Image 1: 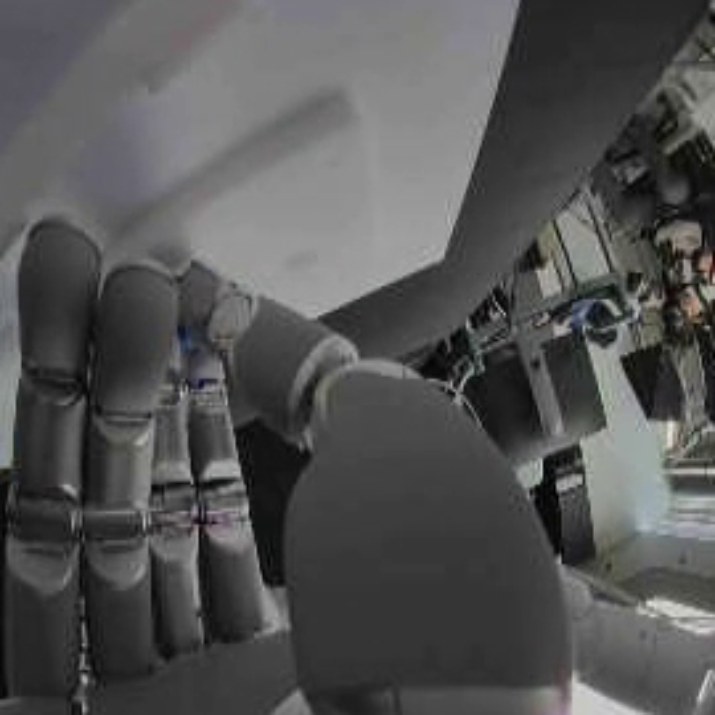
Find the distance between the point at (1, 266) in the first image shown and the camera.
2.5 inches
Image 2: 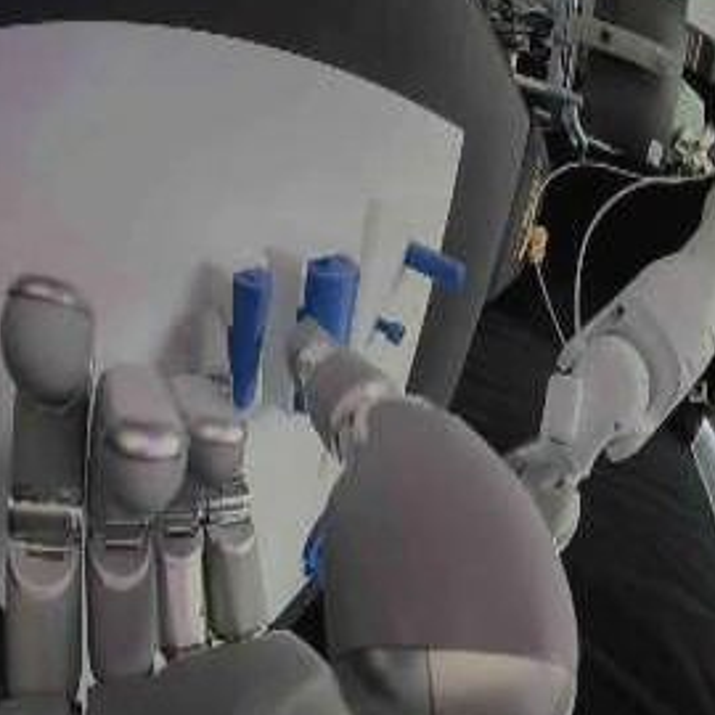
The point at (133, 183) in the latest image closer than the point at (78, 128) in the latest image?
no
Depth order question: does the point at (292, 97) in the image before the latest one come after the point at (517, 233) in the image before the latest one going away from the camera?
no
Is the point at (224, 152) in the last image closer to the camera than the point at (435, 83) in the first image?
no
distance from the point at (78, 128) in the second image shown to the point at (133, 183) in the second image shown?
0.9 inches
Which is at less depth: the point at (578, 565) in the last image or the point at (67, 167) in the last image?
the point at (67, 167) in the last image
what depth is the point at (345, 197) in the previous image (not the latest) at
5.1 inches
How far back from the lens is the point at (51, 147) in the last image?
2.6 inches
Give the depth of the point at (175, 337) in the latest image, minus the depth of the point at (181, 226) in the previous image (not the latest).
1.1 inches
